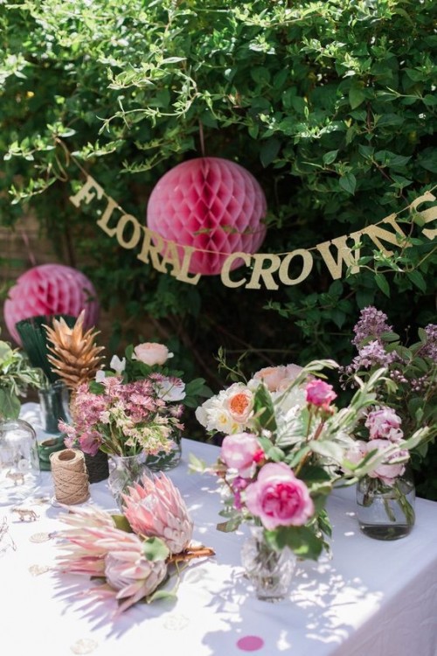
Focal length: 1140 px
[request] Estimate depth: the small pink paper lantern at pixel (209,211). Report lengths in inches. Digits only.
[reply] 89
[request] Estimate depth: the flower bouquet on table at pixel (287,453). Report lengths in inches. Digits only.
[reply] 67
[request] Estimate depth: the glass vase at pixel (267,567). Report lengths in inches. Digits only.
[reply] 66
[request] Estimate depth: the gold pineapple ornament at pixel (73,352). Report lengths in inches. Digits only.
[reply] 88
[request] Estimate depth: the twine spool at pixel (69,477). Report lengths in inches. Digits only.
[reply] 79
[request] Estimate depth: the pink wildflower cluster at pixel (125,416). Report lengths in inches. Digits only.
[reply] 76
